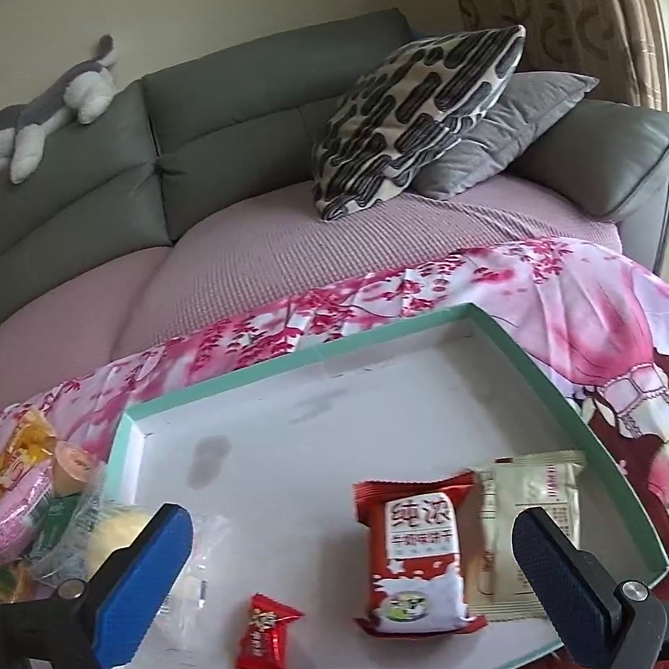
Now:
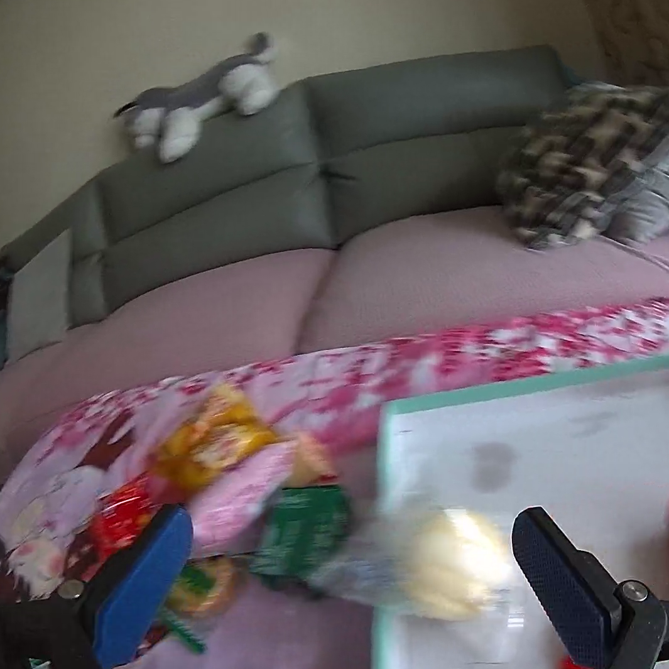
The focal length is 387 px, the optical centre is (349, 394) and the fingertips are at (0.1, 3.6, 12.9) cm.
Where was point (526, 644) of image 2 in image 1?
[210, 637]
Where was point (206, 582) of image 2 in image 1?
[13, 582]
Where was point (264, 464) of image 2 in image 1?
[33, 480]
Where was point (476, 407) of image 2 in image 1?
[209, 402]
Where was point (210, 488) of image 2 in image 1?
out of view
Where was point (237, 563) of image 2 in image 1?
[28, 565]
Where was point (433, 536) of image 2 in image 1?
[97, 536]
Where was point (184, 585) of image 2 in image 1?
out of view
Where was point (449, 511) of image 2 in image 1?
[122, 512]
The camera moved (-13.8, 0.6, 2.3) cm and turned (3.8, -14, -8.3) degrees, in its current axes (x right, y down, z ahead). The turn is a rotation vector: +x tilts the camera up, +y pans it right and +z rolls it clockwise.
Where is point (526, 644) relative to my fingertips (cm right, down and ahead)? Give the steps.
Same point in image 1: (210, 637)
Lens distortion: too large to triangulate
Depth by eye ≈ 14.8 cm
Right of the camera ≈ 8.8 cm
Down from the camera ≈ 12.4 cm
Offset = (right, down, depth) - fingertips = (8.8, 12.4, 14.8) - (0.1, 3.6, 12.9) = (8.7, 8.8, 1.9) cm
Between the fingers? no
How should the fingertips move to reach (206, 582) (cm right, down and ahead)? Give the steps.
Same point in image 1: (13, 582)
Lens distortion: too large to triangulate
Depth by eye ≈ 20.9 cm
Right of the camera ≈ -8.9 cm
Down from the camera ≈ 11.7 cm
Offset = (right, down, depth) - fingertips = (-8.9, 11.7, 20.9) - (0.1, 3.6, 12.9) = (-9.0, 8.1, 8.0) cm
Between the fingers? no
